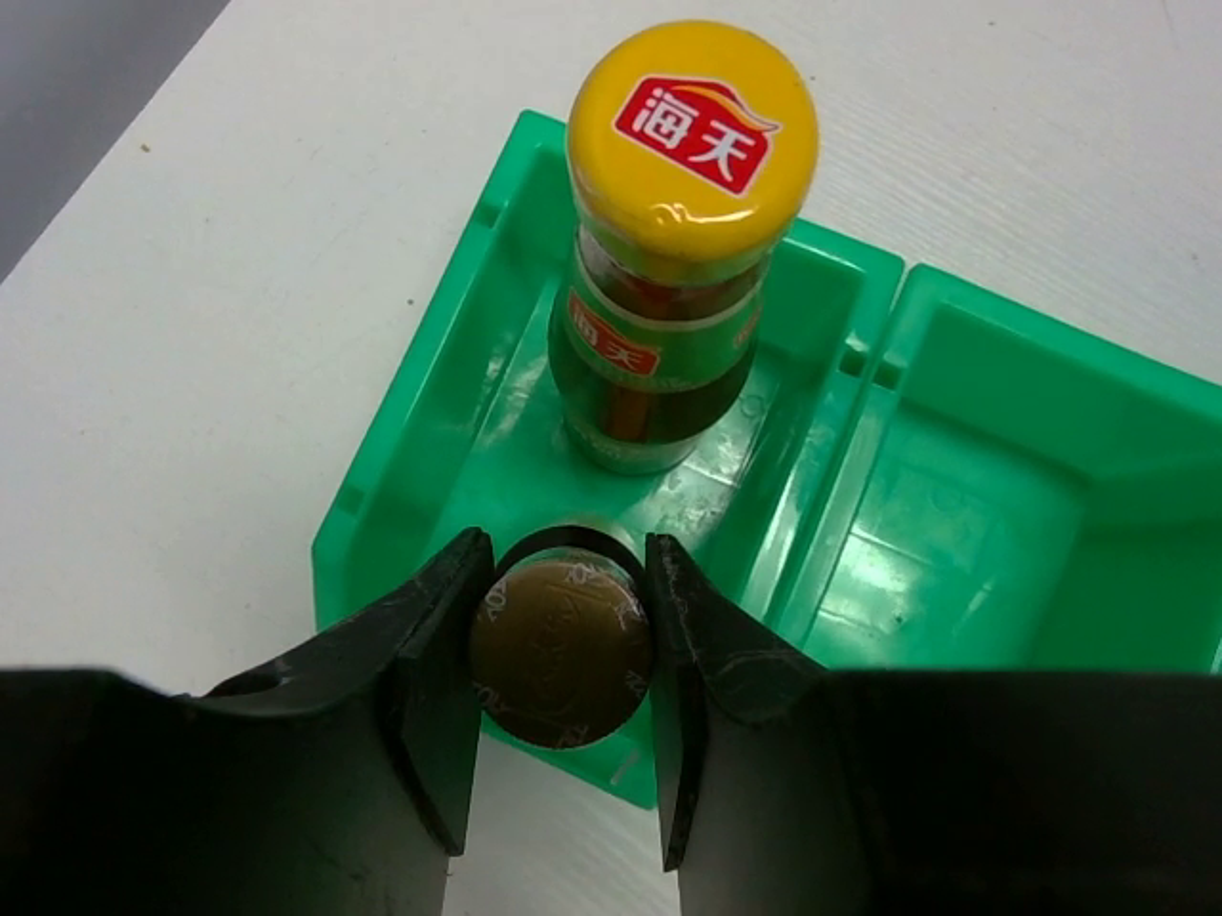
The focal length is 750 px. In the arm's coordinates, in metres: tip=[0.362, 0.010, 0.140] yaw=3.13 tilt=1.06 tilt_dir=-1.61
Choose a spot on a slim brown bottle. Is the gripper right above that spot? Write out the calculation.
Slim brown bottle: at (560, 645)
Going straight down, the gripper lands at: (569, 549)
Gap right in the picture ≈ -0.001 m
Gap up in the picture ≈ -0.017 m
Picture right, in the arm's axes = (cos(yaw), sin(yaw)) = (cos(3.13), sin(3.13)) = (-1.000, 0.012)
Picture up, in the arm's axes = (-sin(yaw), cos(yaw)) = (-0.012, -1.000)
Move = gap right × picture right + gap up × picture up = -0.001 × (-1.000, 0.012) + (-0.017) × (-0.012, -1.000) = (0.001, 0.017) m
New position = tip + move = (0.362, 0.010) + (0.001, 0.017) = (0.363, 0.027) m
Distance to move = √(0.001² + 0.017²) = 0.017 m
Lined up (within 0.02 m)? 0.017 < 0.02, so yes
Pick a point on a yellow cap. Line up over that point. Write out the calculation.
Yellow cap: at (688, 210)
Going straight down, the gripper lands at: (569, 549)
Gap right in the picture ≈ 0.016 m
Gap up in the picture ≈ 0.038 m
Picture right, in the arm's axes = (cos(yaw), sin(yaw)) = (cos(3.13), sin(3.13)) = (-1.000, 0.012)
Picture up, in the arm's axes = (-sin(yaw), cos(yaw)) = (-0.012, -1.000)
Move = gap right × picture right + gap up × picture up = 0.016 × (-1.000, 0.012) + 0.038 × (-0.012, -1.000) = (-0.016, -0.038) m
New position = tip + move = (0.362, 0.010) + (-0.016, -0.038) = (0.346, -0.028) m
Distance to move = √((-0.016)² + (-0.038)²) = 0.041 m
Lined up before the move (within 0.02 m)? 0.041 ≥ 0.02, so no
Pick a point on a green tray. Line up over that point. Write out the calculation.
Green tray: at (382, 500)
Going straight down, the gripper lands at: (569, 549)
Gap right in the picture ≈ -0.054 m
Gap up in the picture ≈ 0.017 m
Picture right, in the arm's axes = (cos(yaw), sin(yaw)) = (cos(3.13), sin(3.13)) = (-1.000, 0.012)
Picture up, in the arm's axes = (-sin(yaw), cos(yaw)) = (-0.012, -1.000)
Move = gap right × picture right + gap up × picture up = -0.054 × (-1.000, 0.012) + 0.017 × (-0.012, -1.000) = (0.054, -0.018) m
New position = tip + move = (0.362, 0.010) + (0.054, -0.018) = (0.416, -0.008) m
Distance to move = √(0.054² + (-0.018)²) = 0.057 m
Lined up before the move (within 0.02 m)? 0.057 ≥ 0.02, so no
